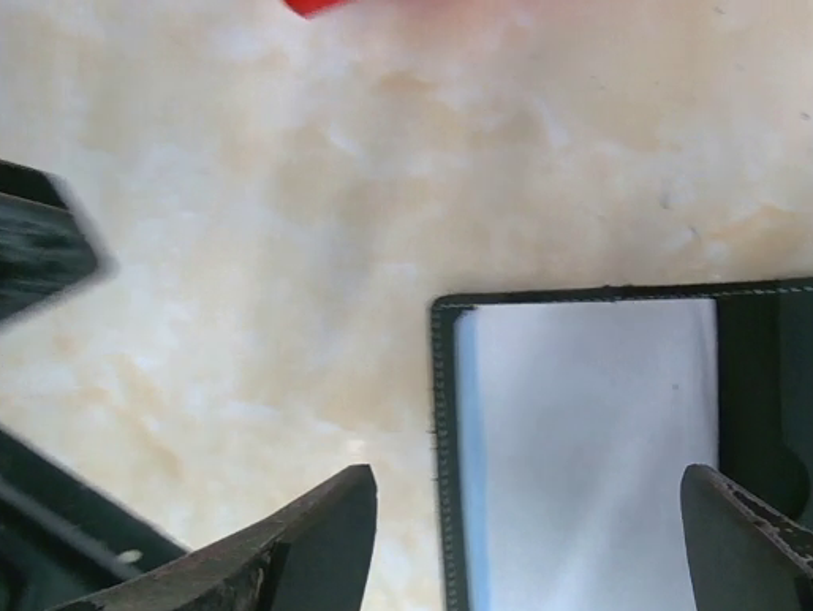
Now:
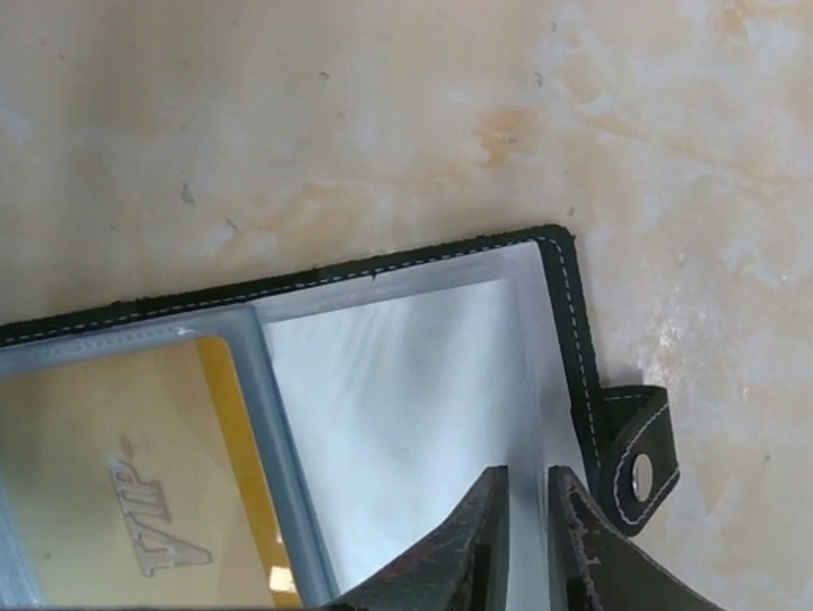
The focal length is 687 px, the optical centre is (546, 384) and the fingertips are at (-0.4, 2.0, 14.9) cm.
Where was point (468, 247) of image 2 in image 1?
out of view
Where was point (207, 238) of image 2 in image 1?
[672, 239]
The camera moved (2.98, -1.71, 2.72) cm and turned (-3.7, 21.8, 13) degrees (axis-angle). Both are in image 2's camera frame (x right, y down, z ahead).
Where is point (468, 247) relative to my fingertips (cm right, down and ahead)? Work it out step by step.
Match in image 1: out of view, so can't triangulate
Estimated depth ≈ 15.4 cm
Right of the camera = (x − centre x) × depth / focal length = (468 − 546) × 15.4 / 687 = -1.7 cm
Down from the camera = (y − centre y) × depth / focal length = (247 − 384) × 15.4 / 687 = -3.1 cm
Offset = (right, down, depth) − fingertips = (-1.7, -3.1, 15.4) − (-0.4, 2.0, 14.9) = (-1.3, -5.1, 0.5) cm
Between the fingers? no
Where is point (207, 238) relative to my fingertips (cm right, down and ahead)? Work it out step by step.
Match in image 1: (672, 239)
Lens distortion: small
Without the rotation = (672, 239) rotated by (3.7, -21.8, -13) degrees = (367, 195)
Shift in x = 367 − 207 = 160 px
Pixels from centre = 367 − 546 = -179 px
Depth = (focal length × move right − pixels from centre × move ahead) / shift = (687 × 2.98 − (-179) × 2.72) / 160 = (2047.26 − (-486.88)) / 160 = 2534.14 / 160 = 15.8 cm
Right of the camera = (x − centre x) × depth / focal length = (207 − 546) × 15.8 / 687 = -7.8 cm
Down from the camera = (y − centre y) × depth / focal length = (238 − 384) × 15.8 / 687 = -3.4 cm
Offset = (right, down, depth) − fingertips = (-7.8, -3.4, 15.8) − (-0.4, 2.0, 14.9) = (-7.4, -5.4, 0.9) cm
Between the fingers? no
